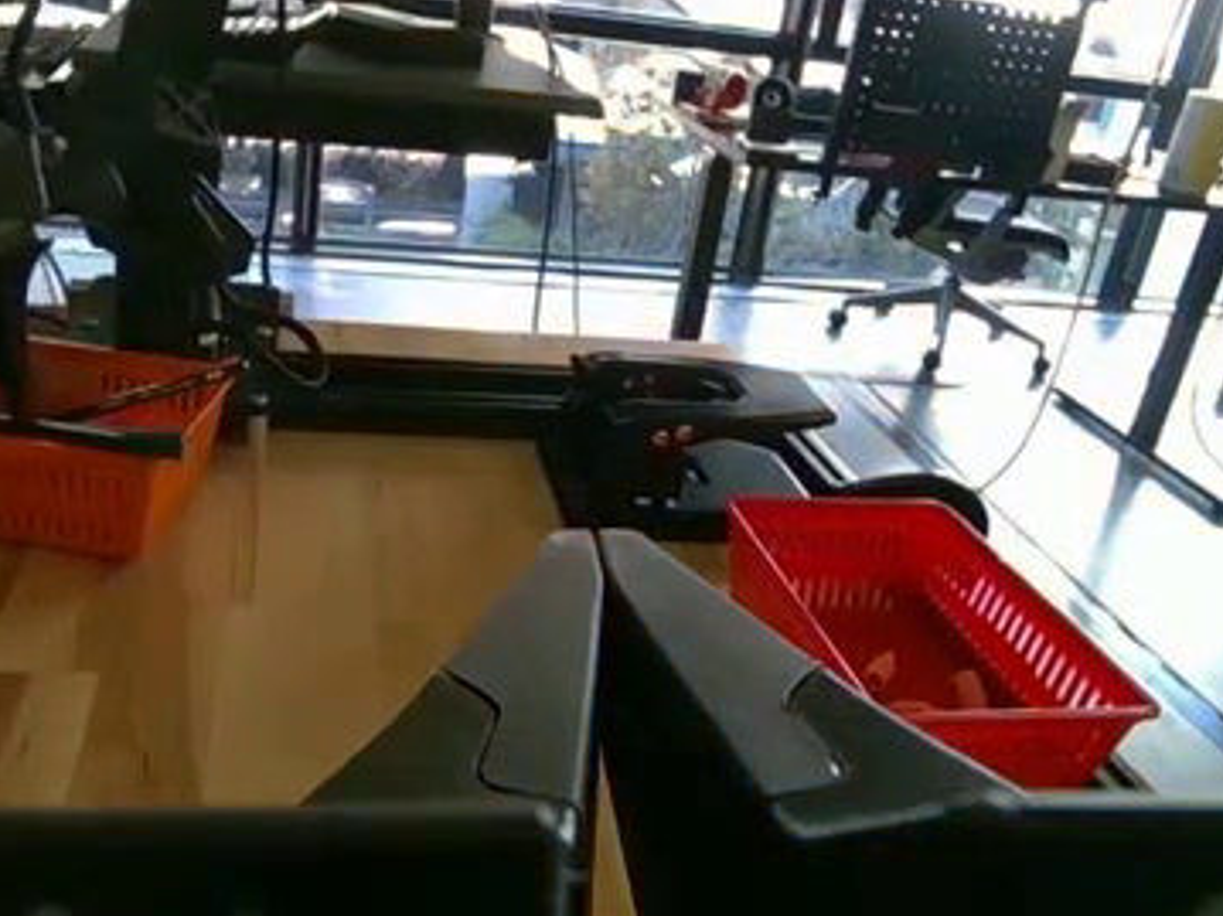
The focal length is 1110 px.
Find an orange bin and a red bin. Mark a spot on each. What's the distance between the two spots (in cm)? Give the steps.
Orange bin: pixel (32, 447), depth ≈ 46.4 cm
Red bin: pixel (941, 638), depth ≈ 49.5 cm
Difference in the image plane ≈ 40.4 cm
Depth difference = 49.5 - 46.4 = 3.1 cm
Straight-line distance = sqrt(difference in the image plane^2 + depth difference^2) = sqrt(40.4^2 + 3.1^2) = 40.5 cm
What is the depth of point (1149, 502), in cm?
276.6
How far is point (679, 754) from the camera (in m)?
0.073
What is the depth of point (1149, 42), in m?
3.671
